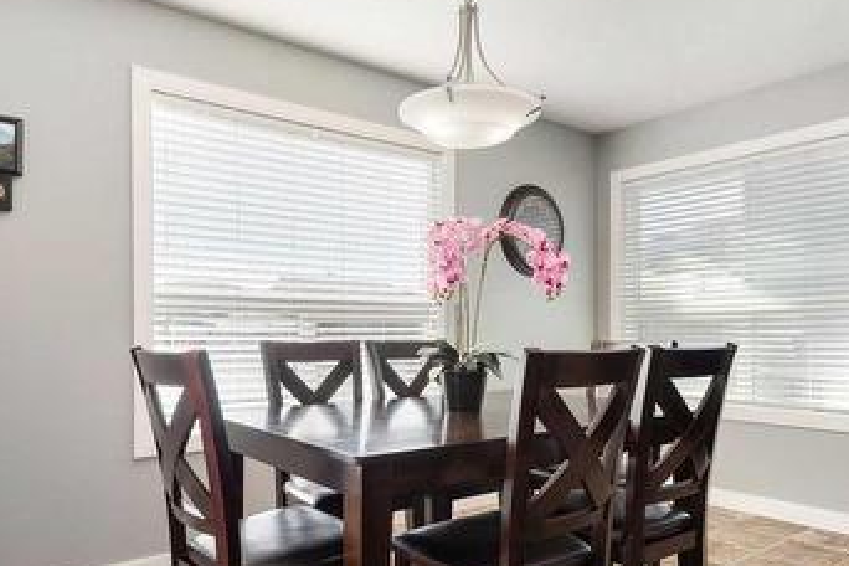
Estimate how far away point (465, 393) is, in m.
2.35
